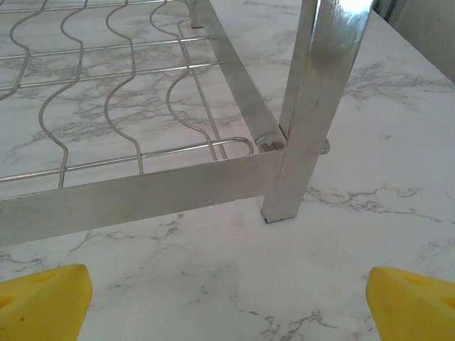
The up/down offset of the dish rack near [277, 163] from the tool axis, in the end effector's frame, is 26 millimetres up.
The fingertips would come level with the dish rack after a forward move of 38 millimetres.
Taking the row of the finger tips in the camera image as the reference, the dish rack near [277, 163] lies above it.
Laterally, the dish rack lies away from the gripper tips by 20 millimetres to the right.
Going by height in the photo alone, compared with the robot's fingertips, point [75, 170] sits higher.
